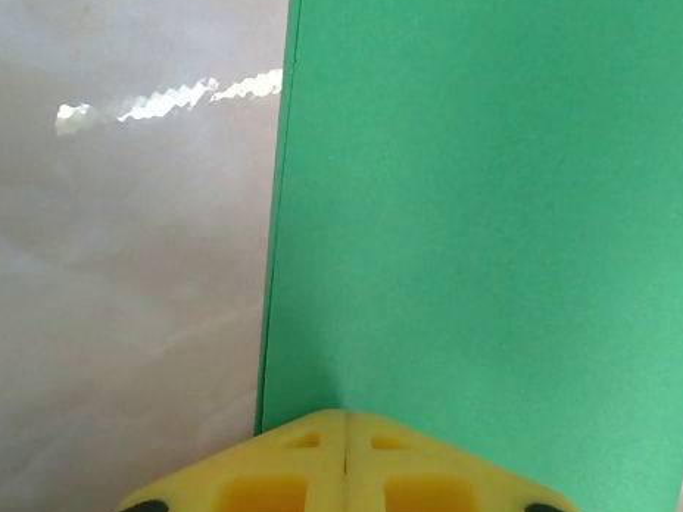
- viewer distance to the point at <170, 134> (centimetres): 6.8
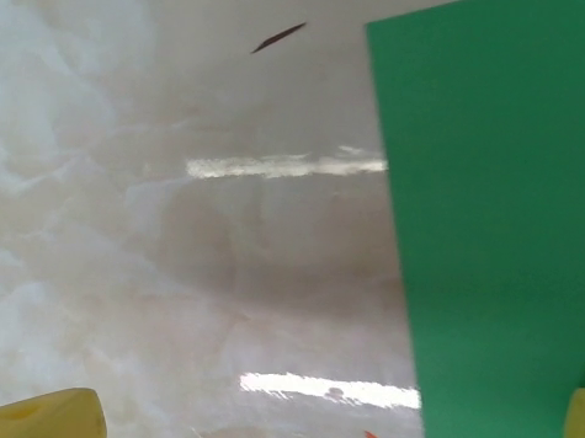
- viewer distance to the point at <173, 150> (centimetres): 11.6
